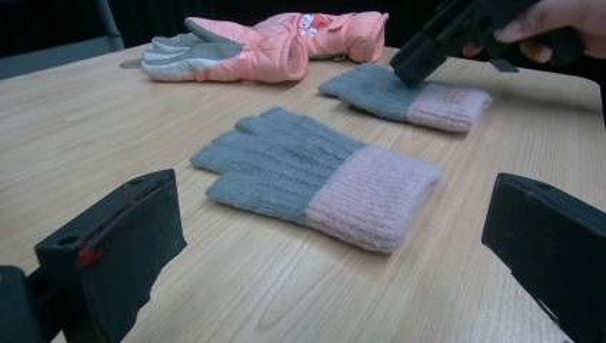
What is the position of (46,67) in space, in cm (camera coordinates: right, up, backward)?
(-109.7, 44.4, -131.5)

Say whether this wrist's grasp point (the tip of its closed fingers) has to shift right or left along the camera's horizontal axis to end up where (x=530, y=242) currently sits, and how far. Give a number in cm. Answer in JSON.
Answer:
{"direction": "right", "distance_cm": 4.5}

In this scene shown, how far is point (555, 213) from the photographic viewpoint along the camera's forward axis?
67 mm

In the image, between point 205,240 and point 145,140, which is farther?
point 145,140

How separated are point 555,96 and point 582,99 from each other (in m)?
0.02

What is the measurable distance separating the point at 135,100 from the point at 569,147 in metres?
0.40

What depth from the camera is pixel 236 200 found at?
0.18 meters

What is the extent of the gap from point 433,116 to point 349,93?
83 millimetres

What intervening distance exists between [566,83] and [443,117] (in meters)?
0.21

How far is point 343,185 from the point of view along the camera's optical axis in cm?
17.9

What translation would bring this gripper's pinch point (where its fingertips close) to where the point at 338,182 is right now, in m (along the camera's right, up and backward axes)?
(0.011, 0.001, -0.069)

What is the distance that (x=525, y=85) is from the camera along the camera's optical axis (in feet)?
1.12

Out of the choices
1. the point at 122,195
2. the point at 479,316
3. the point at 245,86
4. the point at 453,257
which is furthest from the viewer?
the point at 245,86

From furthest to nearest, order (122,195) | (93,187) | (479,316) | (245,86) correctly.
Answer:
(245,86)
(93,187)
(479,316)
(122,195)

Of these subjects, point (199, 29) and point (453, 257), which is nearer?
point (453, 257)

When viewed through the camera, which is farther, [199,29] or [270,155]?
[199,29]

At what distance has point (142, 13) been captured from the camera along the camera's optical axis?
1410mm

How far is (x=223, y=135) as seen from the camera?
24.0cm

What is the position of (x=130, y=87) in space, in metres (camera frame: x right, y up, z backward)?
(-0.199, 0.097, -0.356)

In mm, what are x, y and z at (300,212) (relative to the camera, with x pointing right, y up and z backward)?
(-1, -22, -171)

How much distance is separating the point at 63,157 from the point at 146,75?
188 mm

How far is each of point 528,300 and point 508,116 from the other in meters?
0.20

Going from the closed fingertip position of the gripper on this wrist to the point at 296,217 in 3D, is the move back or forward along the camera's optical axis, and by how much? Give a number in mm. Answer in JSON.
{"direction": "forward", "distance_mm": 59}

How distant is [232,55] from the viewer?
13.54 inches

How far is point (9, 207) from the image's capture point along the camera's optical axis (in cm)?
19.4

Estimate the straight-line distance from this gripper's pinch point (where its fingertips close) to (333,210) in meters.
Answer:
0.05

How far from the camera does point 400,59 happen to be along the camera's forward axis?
11.60 inches
